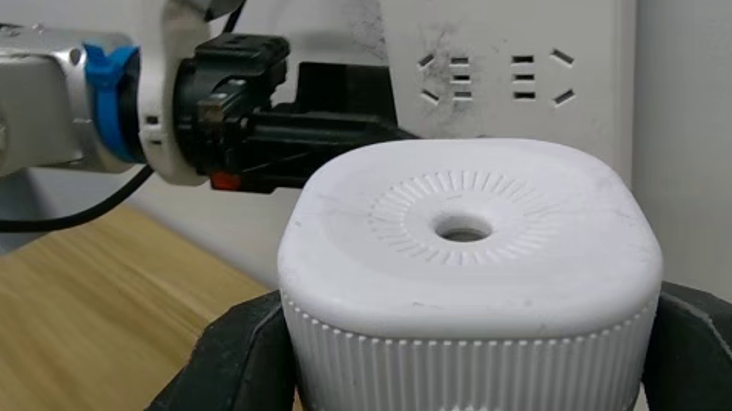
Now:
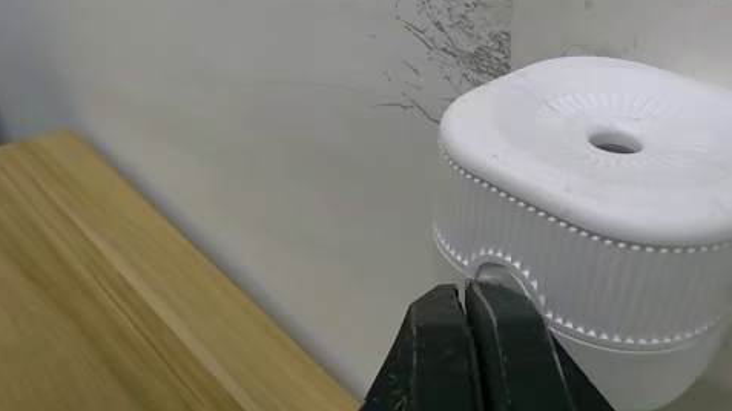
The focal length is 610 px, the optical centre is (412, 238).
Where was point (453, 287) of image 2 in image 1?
on the gripper
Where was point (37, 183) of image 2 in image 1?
[104, 248]
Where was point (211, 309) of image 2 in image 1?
hidden
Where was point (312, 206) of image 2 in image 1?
hidden
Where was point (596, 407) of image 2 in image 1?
on the gripper
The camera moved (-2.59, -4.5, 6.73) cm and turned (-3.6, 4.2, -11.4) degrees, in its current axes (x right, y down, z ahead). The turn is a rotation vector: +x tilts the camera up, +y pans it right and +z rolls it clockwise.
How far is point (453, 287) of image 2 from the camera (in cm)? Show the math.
Same point in image 1: it moves with the camera, so can't triangulate
Estimated depth ≈ 9.2 cm
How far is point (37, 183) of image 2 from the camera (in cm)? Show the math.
Same point in image 1: (104, 248)
Lens distortion: small
Corrected for the turn = (104, 248) rotated by (3.6, -4.2, 11.4) degrees = (53, 141)
Disparity in y = 141 - 183 = -42 px
Pixels from centre = 141 - 238 = -97 px
Depth = (focal length × move down - pixels from centre × move ahead) / disparity = (610 × (-4.5) - (-97) × 6.73) / (-42) = (-2745 - (-652.81)) / (-42) = -2092.19 / (-42) = 49.8 cm
